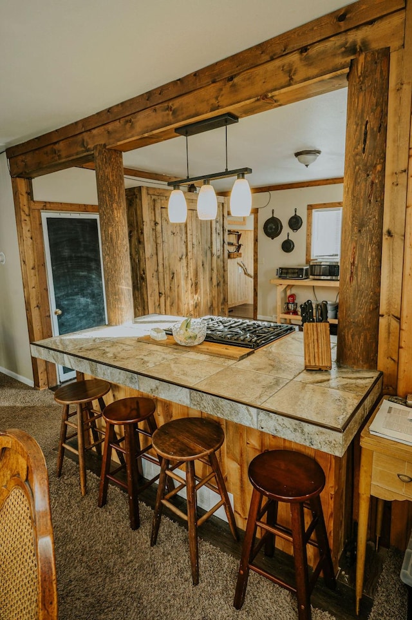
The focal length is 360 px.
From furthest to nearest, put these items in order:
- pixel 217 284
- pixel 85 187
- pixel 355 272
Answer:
pixel 217 284
pixel 85 187
pixel 355 272

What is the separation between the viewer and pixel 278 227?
6805 millimetres

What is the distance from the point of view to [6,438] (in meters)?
0.82

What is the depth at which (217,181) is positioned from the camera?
6.29m

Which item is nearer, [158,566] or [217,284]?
[158,566]

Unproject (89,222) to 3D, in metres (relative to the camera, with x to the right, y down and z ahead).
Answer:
(-1.47, -1.10, 4.48)

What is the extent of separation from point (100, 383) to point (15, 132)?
250 cm

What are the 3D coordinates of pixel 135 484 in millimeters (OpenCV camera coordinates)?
(-407, 1010, 2055)

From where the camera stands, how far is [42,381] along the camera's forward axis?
13.8ft

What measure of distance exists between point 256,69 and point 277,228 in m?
4.99

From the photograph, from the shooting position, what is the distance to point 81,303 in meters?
4.50

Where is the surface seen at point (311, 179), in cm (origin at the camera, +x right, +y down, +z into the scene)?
(184, -228, 622)

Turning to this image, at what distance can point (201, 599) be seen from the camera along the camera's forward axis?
5.31 ft

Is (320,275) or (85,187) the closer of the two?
(85,187)

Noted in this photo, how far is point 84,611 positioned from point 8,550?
1.13 metres

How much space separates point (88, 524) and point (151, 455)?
0.55 m

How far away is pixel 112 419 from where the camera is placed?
81.1 inches

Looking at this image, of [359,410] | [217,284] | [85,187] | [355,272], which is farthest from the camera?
[217,284]

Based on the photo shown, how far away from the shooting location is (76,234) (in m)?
4.39

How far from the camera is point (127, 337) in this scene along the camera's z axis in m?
2.64

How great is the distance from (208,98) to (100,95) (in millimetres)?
863

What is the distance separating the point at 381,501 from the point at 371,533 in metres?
0.22

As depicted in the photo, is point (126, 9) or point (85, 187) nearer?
point (126, 9)
